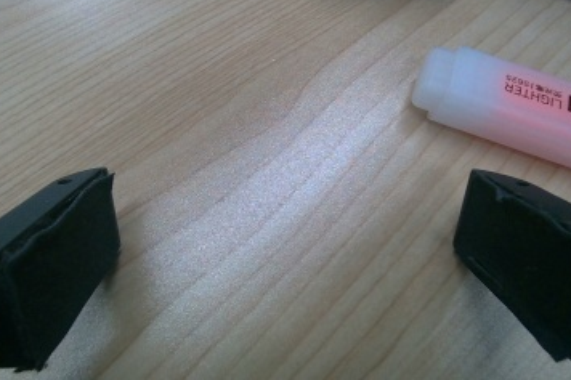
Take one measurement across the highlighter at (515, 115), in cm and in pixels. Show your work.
Real size ≈ 2.3 cm
Edges: (505, 145), (531, 69)
Size in the image = √((531 − 505)² + (145 − 69)²) = 80 px
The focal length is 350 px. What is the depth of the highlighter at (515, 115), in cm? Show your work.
Distance = focal length × real size ÷ size in the image = 350 × 2.3 ÷ 80 = 10.1 cm
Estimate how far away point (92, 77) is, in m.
0.117
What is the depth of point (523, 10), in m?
0.133
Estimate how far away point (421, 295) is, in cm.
9.2
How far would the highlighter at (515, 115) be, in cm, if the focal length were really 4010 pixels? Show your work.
Distance = focal length × real size ÷ size in the image = 4010 × 2.3 ÷ 80 = 115.3 cm
